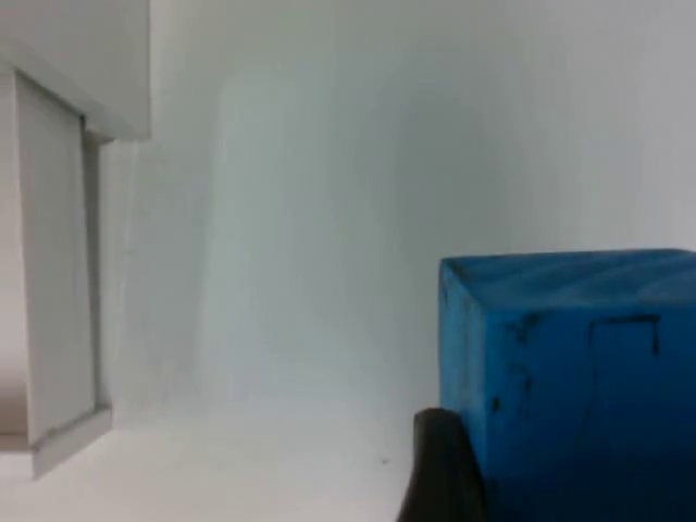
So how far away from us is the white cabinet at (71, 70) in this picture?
10.5 in
